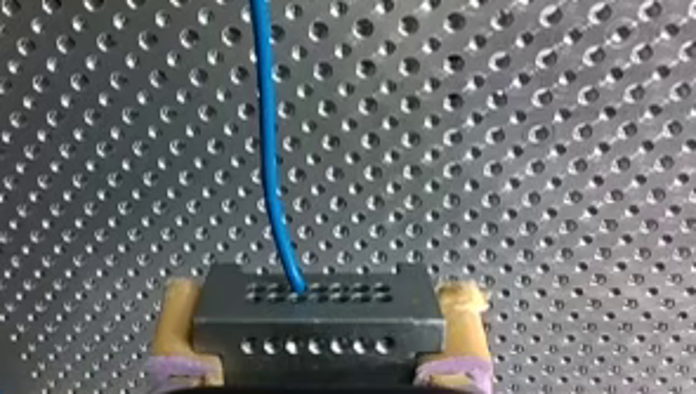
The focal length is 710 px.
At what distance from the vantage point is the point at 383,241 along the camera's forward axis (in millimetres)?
392

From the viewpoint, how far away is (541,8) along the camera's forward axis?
0.304 m

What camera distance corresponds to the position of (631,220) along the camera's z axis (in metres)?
0.376

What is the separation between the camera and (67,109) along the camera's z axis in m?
0.353

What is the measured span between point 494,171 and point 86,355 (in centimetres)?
28.8

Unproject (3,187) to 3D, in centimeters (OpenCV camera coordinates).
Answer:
(-19.2, -0.5, 38.8)

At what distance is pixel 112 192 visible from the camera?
385 mm

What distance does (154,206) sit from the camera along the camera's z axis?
39.0 centimetres

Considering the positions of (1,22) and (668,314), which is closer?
(1,22)

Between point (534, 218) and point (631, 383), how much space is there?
15.7cm

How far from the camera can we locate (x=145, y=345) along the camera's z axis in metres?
0.464

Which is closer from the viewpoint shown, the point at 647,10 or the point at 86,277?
the point at 647,10

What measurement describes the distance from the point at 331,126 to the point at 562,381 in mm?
240

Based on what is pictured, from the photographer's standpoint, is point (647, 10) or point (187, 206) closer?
point (647, 10)

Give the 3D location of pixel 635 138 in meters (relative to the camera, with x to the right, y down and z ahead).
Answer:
(0.135, -0.028, 0.342)

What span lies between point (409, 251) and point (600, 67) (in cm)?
13.9

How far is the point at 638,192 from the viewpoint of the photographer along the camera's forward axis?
0.365 meters

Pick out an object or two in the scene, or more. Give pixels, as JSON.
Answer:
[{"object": "blue cable", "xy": [263, 76]}, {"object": "dark connector", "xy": [317, 303]}]
